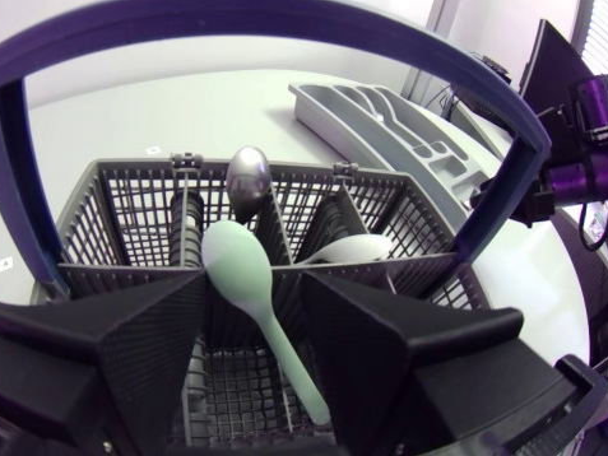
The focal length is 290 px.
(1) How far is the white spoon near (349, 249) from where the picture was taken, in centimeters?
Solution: 16 centimeters
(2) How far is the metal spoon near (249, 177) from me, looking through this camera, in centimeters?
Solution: 16 centimeters
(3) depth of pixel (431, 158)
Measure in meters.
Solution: 0.42 meters
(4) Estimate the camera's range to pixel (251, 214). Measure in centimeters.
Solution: 17 centimeters
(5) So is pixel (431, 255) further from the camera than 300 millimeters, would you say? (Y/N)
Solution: N
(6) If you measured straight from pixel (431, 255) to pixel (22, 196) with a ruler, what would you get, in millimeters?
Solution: 196 millimeters
